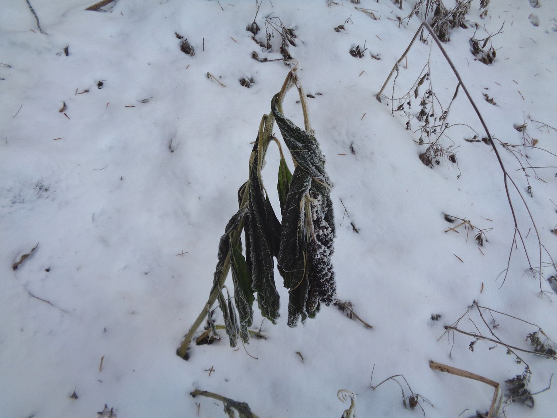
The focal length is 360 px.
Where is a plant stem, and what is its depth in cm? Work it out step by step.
Location: (236, 236)
Endpoints: (185, 359), (292, 73)
Span in pixels = √((292 - 185)² + (359 - 73)²) = 305 px
Real span ≈ 46.7 cm
Depth = focal length · real span / span in pixels = 360 · 46.7 / 305 = 55.1 cm
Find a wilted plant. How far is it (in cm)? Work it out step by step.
Location: (275, 235)
Endpoints: (246, 340), (293, 70)
Span in pixels = √((293 - 246)² + (340 - 70)²) = 274 px
Real span ≈ 39.2 cm
Depth = focal length · real span / span in pixels = 360 · 39.2 / 274 = 51.5 cm
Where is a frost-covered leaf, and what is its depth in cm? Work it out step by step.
Location: (306, 224)
Endpoints: (278, 94), (311, 316)
Span in pixels = √((311 - 278)² + (316 - 94)²) = 224 px
Real span ≈ 30.7 cm
Depth = focal length · real span / span in pixels = 360 · 30.7 / 224 = 49.3 cm
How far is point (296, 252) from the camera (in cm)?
50.9
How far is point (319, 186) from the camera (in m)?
0.485
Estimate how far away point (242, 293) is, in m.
0.575
